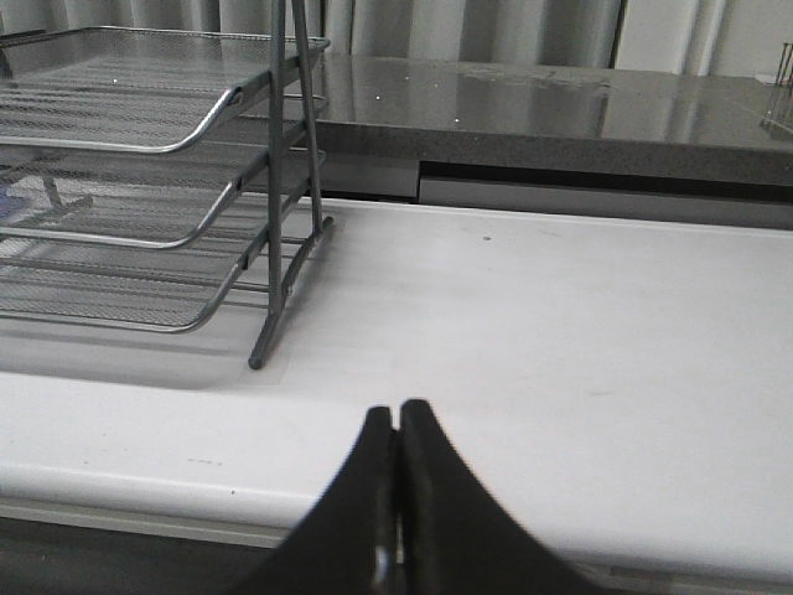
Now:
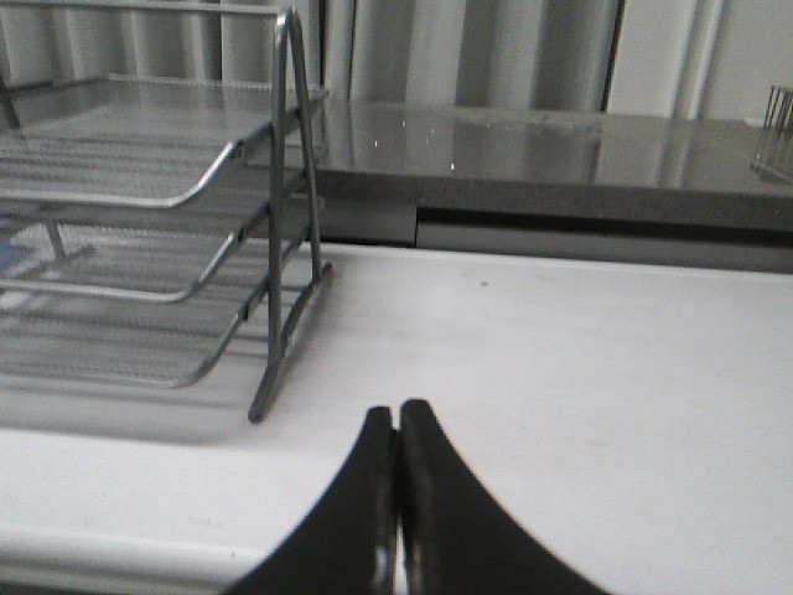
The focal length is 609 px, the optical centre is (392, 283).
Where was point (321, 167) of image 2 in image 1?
[322, 120]
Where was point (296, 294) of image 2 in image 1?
[297, 246]
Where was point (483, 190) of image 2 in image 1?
[487, 143]
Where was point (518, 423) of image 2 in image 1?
[519, 372]
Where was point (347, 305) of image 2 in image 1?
[348, 258]
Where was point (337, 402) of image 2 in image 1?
[338, 351]
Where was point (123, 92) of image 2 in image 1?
[117, 41]
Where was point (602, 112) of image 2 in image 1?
[611, 68]
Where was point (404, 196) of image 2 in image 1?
[407, 150]
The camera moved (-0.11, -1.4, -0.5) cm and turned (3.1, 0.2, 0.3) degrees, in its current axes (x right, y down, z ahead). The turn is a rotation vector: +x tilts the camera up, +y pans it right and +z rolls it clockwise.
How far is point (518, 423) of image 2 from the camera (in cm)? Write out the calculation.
Same point in image 1: (519, 372)
Lens distortion: small
Without the rotation = (519, 372) rotated by (-3.1, -0.2, -0.3) degrees = (519, 405)
Disparity in y = 405 - 423 = -18 px
Pixels from centre = 405 - 283 = 122 px
Depth = (focal length × move down - pixels from centre × move ahead) / disparity = (609 × (-1.4) - 122 × (-0.5)) / (-18) = (-852.6 - (-61)) / (-18) = -791.6 / (-18) = 44.0 cm
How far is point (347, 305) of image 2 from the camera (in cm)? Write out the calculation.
Same point in image 1: (348, 258)
Lens distortion: small
Without the rotation = (348, 258) rotated by (-3.1, -0.2, -0.3) degrees = (346, 291)
Disparity in y = 291 - 305 = -14 px
Pixels from centre = 291 - 283 = 8 px
Depth = (focal length × move down - pixels from centre × move ahead) / disparity = (609 × (-1.4) - 8 × (-0.5)) / (-14) = (-852.6 - (-4)) / (-14) = -848.6 / (-14) = 60.6 cm
